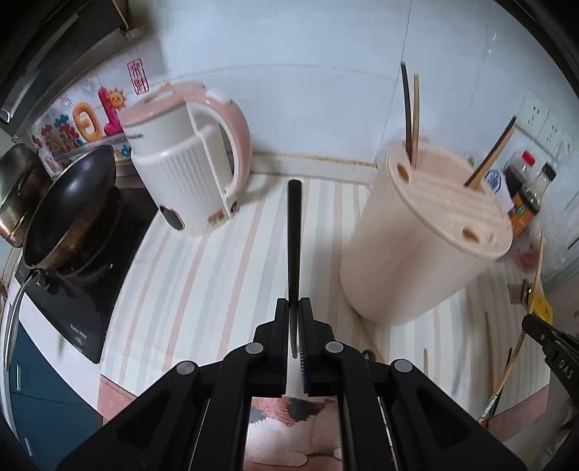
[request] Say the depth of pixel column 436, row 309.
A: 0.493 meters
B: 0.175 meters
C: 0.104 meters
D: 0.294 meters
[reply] D
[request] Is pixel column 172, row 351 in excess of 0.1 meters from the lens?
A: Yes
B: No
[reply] A
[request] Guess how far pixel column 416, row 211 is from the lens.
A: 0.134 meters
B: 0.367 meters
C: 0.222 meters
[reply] A
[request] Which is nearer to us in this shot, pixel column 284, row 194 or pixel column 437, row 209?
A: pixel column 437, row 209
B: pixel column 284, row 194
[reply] A
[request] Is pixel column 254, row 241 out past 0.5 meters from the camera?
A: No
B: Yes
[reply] A
